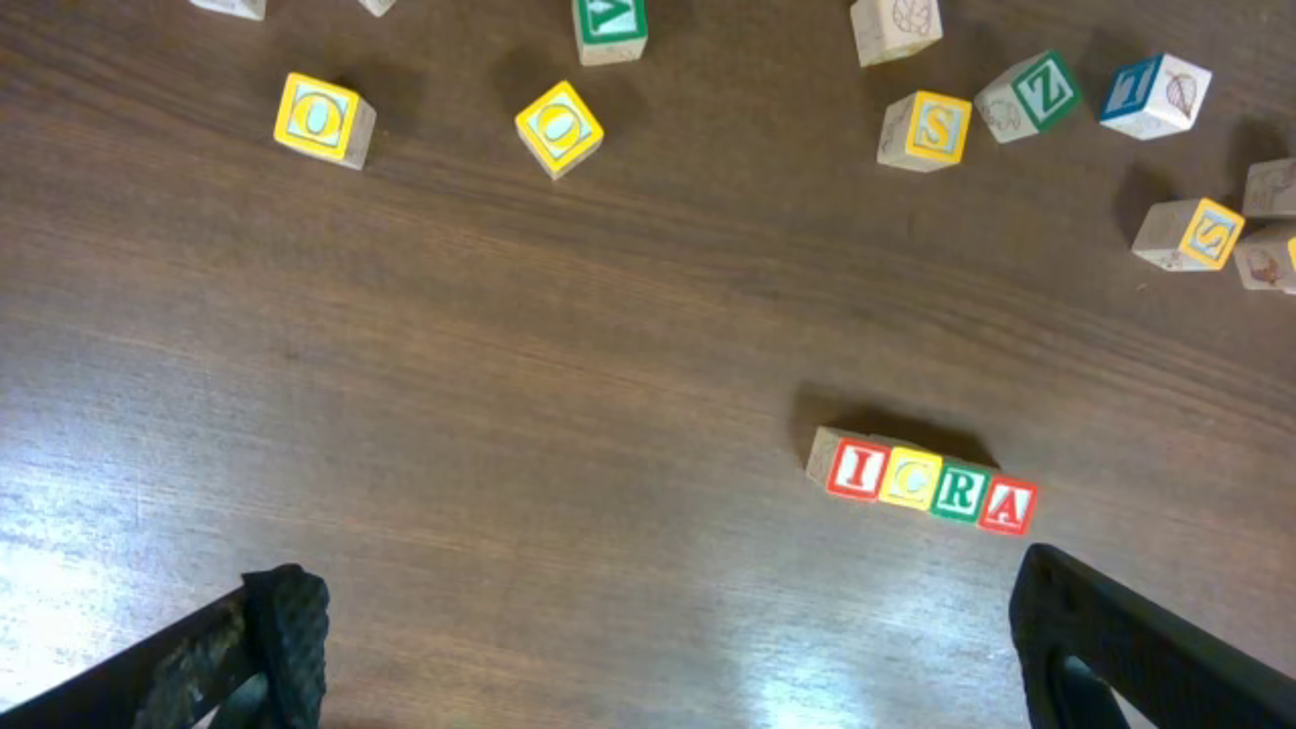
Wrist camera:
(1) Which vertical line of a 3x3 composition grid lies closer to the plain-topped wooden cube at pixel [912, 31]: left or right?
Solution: right
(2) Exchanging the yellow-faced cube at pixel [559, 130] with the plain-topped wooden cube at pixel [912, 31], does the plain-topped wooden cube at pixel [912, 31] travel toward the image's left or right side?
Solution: left
